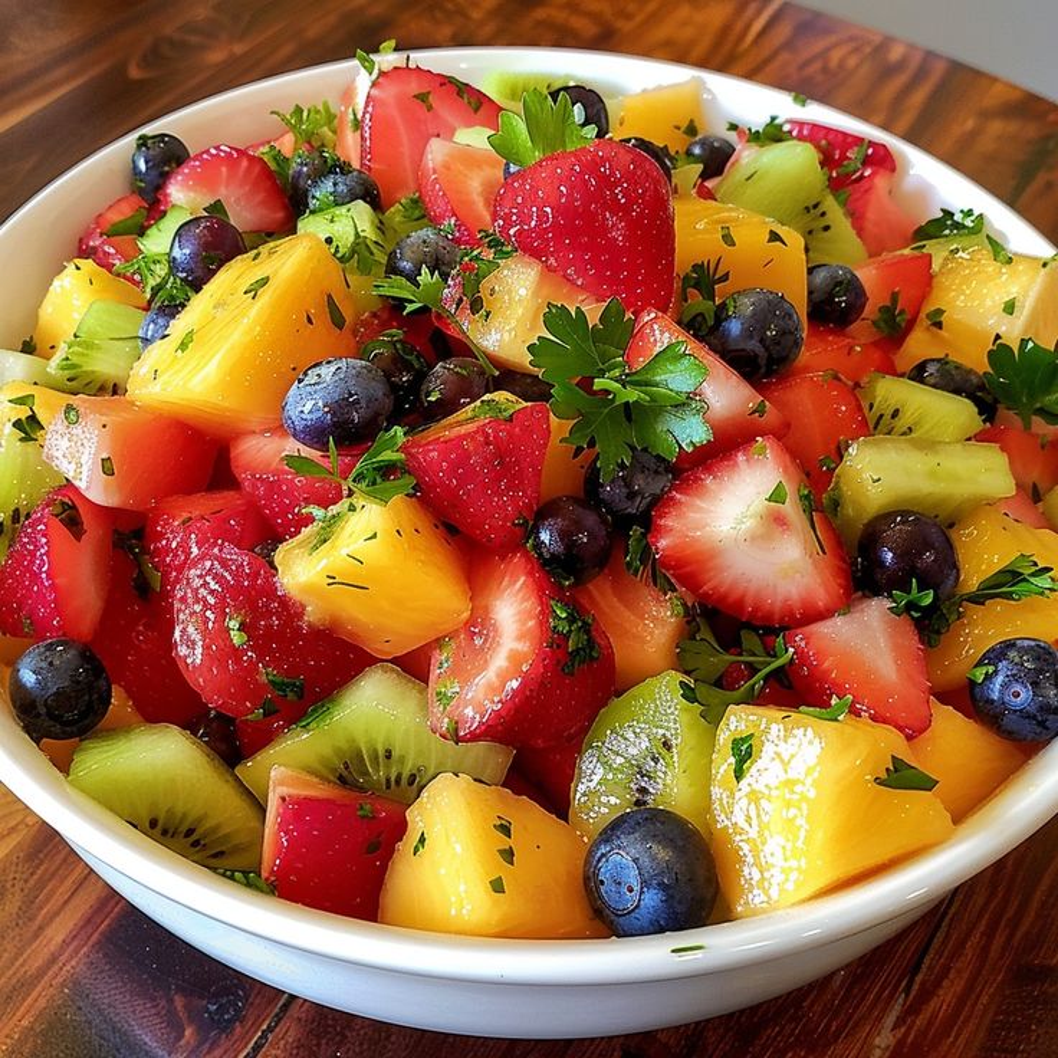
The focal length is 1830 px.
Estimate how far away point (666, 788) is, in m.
0.236
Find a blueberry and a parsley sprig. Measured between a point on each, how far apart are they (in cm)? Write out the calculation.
Blueberry: at (650, 873), depth ≈ 21.9 cm
Parsley sprig: at (618, 387), depth ≈ 24.6 cm
Difference in the image plane ≈ 6.0 cm
Depth difference = 24.6 - 21.9 = 2.7 cm
Distance = √(difference in the image plane² + depth difference²) = √(6.0² + 2.7²) = 6.6 cm
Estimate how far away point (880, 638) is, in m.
0.244
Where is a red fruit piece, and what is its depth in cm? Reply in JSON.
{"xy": [751, 539], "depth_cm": 24.6}
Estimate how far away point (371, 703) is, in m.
0.245
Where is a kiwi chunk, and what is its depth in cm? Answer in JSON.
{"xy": [374, 742], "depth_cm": 24.4}
